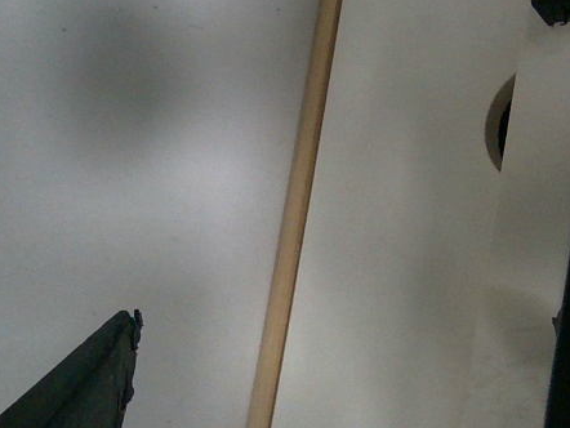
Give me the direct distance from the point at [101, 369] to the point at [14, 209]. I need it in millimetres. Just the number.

117

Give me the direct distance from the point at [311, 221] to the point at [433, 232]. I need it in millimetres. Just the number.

71

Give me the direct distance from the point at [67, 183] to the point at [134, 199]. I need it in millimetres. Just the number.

26

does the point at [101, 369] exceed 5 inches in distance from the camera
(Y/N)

N

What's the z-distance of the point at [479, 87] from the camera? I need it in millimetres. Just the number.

170

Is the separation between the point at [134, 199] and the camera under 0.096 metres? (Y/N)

N

